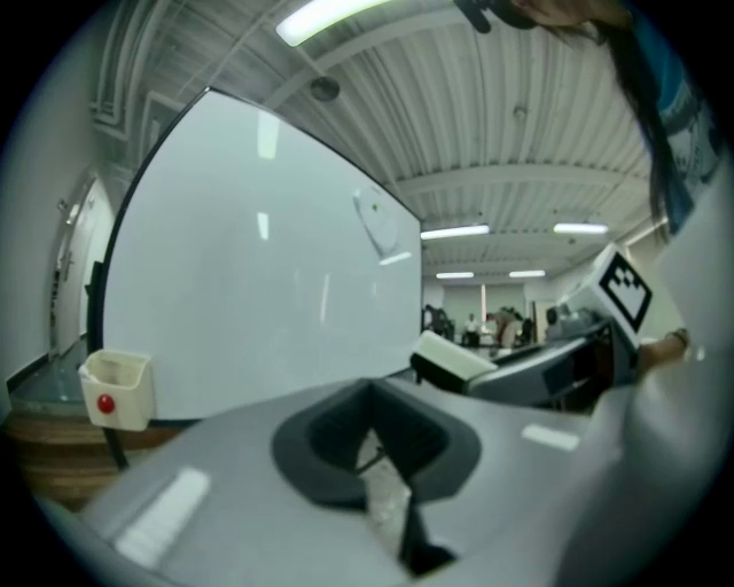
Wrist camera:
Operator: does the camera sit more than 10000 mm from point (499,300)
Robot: no
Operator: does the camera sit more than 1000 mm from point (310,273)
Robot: no
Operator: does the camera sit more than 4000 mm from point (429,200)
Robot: no
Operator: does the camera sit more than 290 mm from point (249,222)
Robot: yes
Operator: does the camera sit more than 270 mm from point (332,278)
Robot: yes
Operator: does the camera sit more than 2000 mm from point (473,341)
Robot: yes
